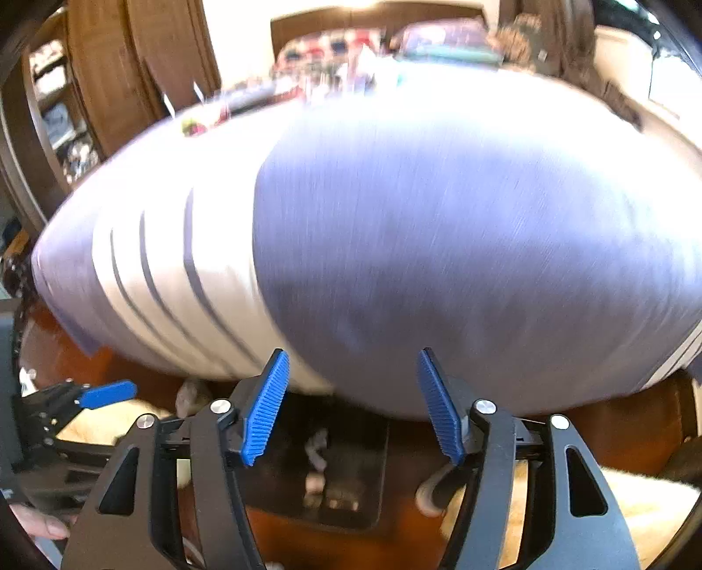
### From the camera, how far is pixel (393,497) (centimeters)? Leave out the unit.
37.8

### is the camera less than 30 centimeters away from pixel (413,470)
no

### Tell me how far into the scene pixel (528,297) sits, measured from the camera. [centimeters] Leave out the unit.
11.0

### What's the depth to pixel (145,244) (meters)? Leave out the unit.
0.147

